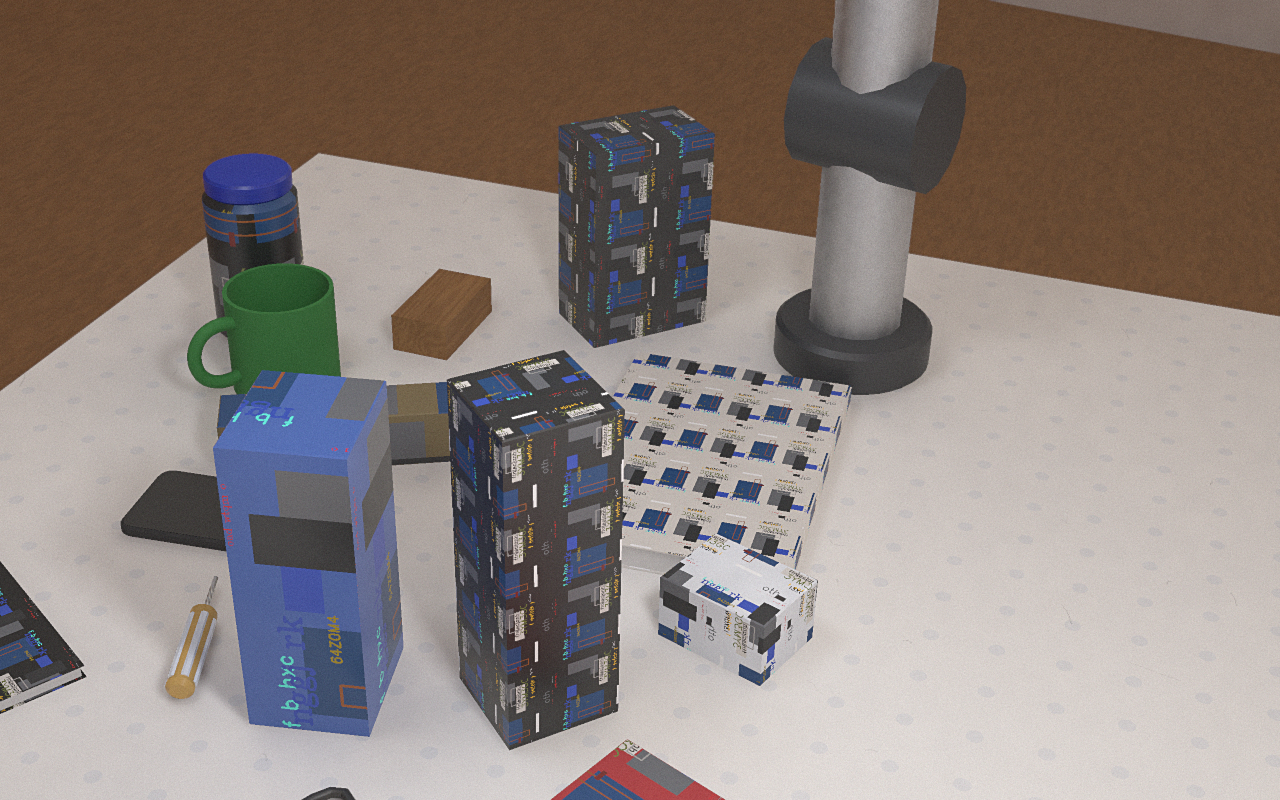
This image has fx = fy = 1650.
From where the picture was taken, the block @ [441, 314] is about 126.1 centimeters away.
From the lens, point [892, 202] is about 117.6 centimeters away.
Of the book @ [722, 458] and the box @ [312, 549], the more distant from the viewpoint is the book.
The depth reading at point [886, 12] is 110.1 centimeters.
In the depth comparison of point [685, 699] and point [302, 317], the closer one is point [685, 699].
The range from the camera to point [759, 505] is 107.6 centimeters.
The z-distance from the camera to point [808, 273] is 140.0 centimeters.
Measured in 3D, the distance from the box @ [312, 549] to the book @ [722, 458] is 35.8 centimeters.
